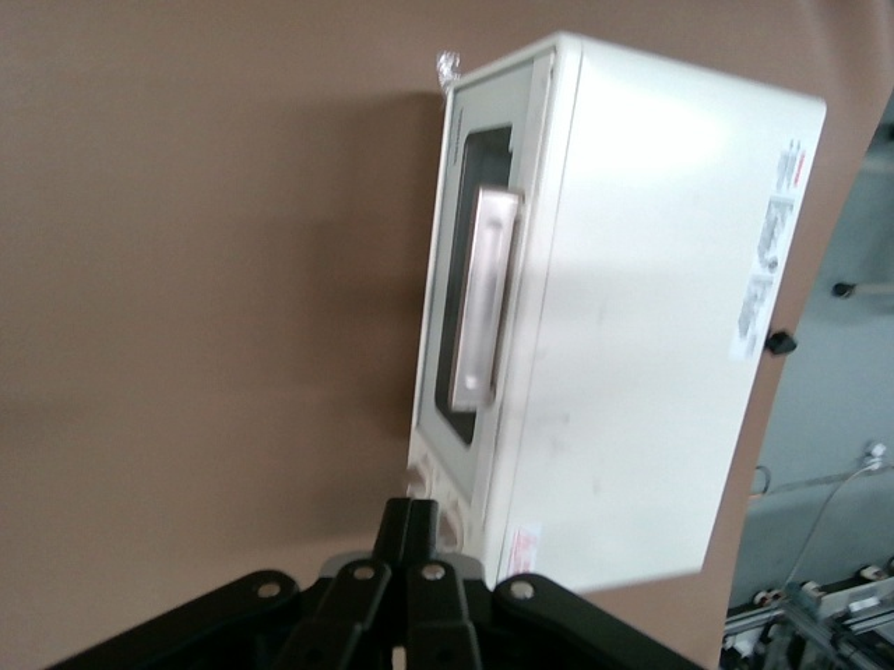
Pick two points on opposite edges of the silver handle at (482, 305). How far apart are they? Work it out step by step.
Real span ≈ 13.3 cm
Edge pixels: (468, 409), (499, 188)
Span in pixels = √((499 − 468)² + (409 − 188)²) = 223 px
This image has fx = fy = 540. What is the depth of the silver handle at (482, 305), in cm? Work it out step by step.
Depth = focal length × real span / span in pixels = 540 × 13.3 / 223 = 32.2 cm
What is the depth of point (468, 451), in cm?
37.8
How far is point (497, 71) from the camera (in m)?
0.35
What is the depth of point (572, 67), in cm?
27.9
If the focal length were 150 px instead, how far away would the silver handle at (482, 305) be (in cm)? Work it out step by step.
Depth = focal length × real span / span in pixels = 150 × 13.3 / 223 = 8.9 cm
